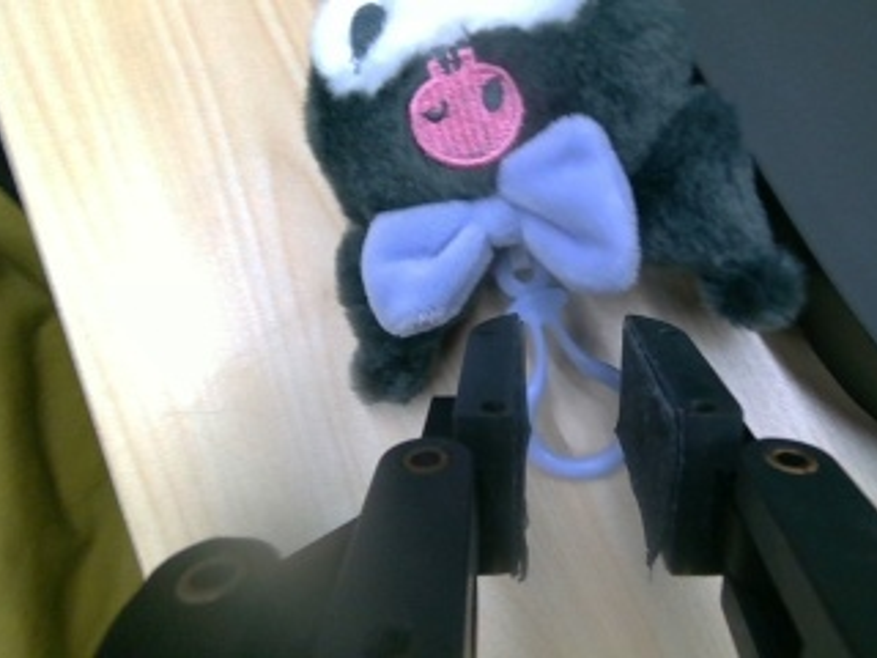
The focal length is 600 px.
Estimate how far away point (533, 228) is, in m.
0.10
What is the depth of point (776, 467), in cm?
6.9
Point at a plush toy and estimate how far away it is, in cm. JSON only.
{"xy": [522, 135], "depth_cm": 9.7}
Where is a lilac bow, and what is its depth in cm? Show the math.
Pixel: (557, 212)
Endpoints: (363, 252), (631, 196)
Span in the image = sqrt((631 - 363)^2 + (252 - 196)^2) = 274 px
True span ≈ 4.8 cm
Distance = focal length * true span / span in the image = 600 * 4.8 / 274 = 10.5 cm
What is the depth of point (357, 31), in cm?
10.1
